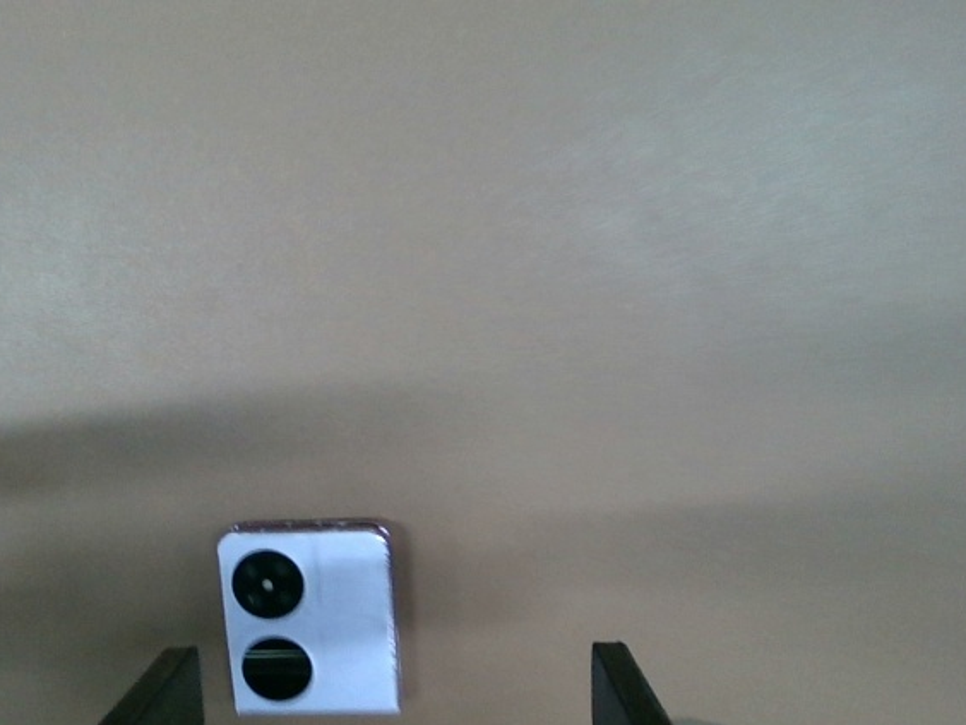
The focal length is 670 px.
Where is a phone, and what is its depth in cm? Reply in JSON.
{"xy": [310, 617], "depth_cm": 28.1}
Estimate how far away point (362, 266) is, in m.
0.27
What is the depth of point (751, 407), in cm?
27.1
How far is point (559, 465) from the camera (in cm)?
28.1
